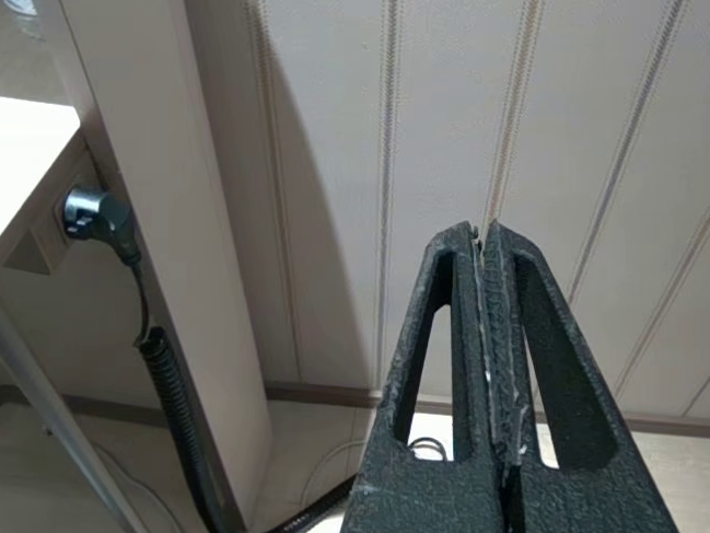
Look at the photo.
Work out how far the spot at x=335, y=419 is from the camera's viewpoint. (Unit: cm) Format: JSON
=> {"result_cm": 123.2}
Which is nearer in depth, the spot at x=270, y=387 or the spot at x=398, y=49? Format: JSON
=> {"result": "spot at x=398, y=49"}
What's the range from the camera to the spot at x=96, y=413, in cm? Format: JSON
=> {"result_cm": 125.0}
